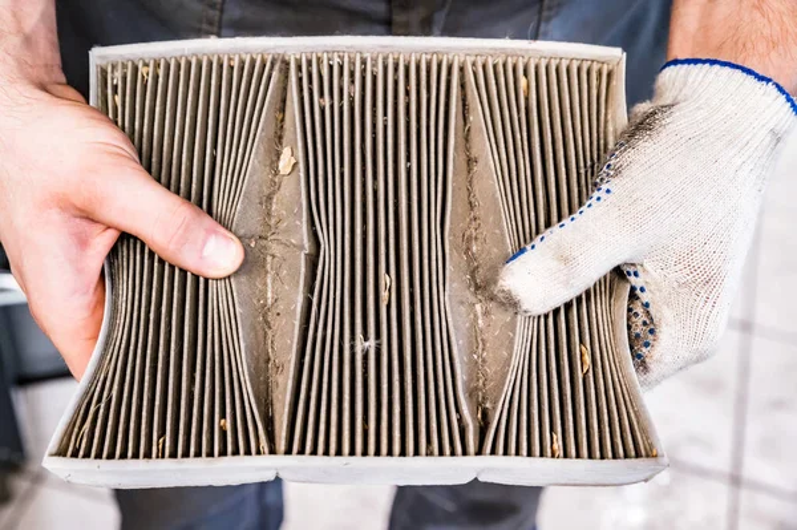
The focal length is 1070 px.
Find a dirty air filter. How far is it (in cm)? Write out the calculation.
Position in the image: (359, 271)
Opposite edges: (109, 303), (614, 276)
Size in pixels = sqrt((614 - 109)**2 + (303 - 276)**2) = 506 px
True size ~ 22.5 cm
Depth = focal length * true size / size in pixels = 1070 * 22.5 / 506 = 47.6 cm
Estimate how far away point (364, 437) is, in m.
0.451
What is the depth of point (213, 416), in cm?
45.3
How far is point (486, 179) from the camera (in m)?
0.484
